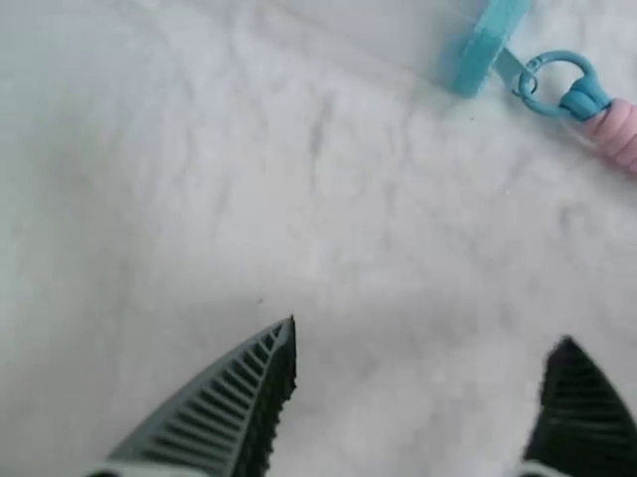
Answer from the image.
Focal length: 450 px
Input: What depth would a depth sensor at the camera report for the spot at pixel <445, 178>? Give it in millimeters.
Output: 150
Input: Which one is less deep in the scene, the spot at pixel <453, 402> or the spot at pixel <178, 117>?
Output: spot at pixel <453, 402>
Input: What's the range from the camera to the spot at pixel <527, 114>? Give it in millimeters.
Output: 151
